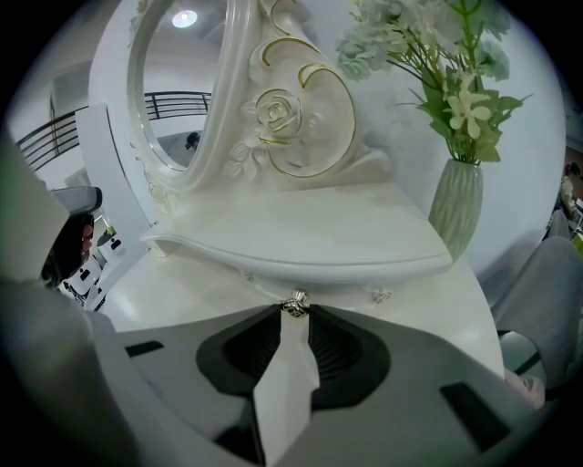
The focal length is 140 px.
Prompt: I need to know which of point (331, 187) and point (218, 291) is farther from the camera.
A: point (331, 187)
B: point (218, 291)
Response: B

Prompt: distance from camera to point (197, 175)?
A: 7cm
B: 11cm
C: 23cm
D: 16cm
Response: C

Prompt: Distance from camera to point (263, 232) minus distance to point (331, 243): what is it?
A: 3cm
B: 1cm
Response: A

